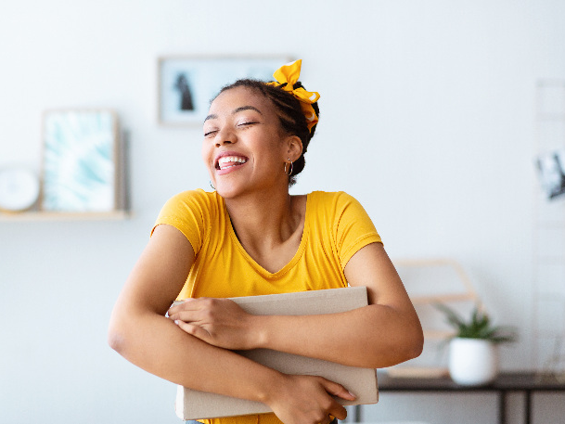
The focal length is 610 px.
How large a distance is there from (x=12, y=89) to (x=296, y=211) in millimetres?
2091

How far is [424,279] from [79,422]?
1754mm

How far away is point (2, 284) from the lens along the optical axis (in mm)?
2790

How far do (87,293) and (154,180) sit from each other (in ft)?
2.03

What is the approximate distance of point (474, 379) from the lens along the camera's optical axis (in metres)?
2.56

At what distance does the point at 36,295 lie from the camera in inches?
110

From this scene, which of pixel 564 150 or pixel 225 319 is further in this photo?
pixel 564 150

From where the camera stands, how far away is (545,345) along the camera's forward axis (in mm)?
2923

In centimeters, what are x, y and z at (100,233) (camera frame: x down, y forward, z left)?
(10, 283, 86)

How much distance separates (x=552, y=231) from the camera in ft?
9.61

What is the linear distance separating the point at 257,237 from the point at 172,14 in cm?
196

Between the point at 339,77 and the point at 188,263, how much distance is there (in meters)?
1.98

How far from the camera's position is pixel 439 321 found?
114 inches

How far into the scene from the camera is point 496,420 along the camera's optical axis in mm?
2933

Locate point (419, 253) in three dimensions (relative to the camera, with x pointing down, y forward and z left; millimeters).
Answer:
(197, 2909, -647)

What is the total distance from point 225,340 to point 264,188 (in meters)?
0.35

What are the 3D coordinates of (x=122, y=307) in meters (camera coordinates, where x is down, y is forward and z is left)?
(0.16, 1.01, 0.27)

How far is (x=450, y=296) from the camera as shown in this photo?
9.27ft

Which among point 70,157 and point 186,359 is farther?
point 70,157

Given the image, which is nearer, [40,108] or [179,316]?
[179,316]

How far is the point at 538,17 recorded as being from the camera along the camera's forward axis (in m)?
2.92
